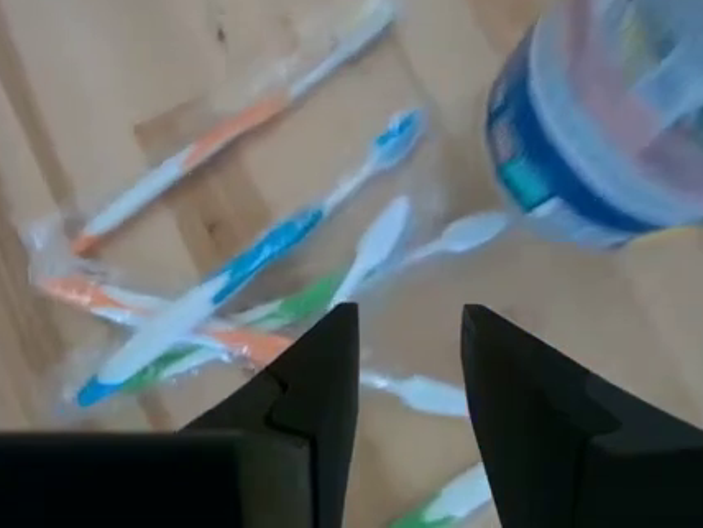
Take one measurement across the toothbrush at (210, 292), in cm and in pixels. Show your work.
Actual size ≈ 18.6 cm
Edge pixels: (81, 399), (423, 118)
Size in the image = √((423 - 81)² + (399 - 118)²) = 443 px
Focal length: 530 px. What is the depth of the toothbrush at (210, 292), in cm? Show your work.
Depth = focal length · actual size / size in the image = 530 · 18.6 / 443 = 22.3 cm
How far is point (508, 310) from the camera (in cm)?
24.4
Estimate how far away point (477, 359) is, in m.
0.092
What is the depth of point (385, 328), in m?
0.237
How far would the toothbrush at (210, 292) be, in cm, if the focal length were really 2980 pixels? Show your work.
Depth = focal length · actual size / size in the image = 2980 · 18.6 / 443 = 125.1 cm
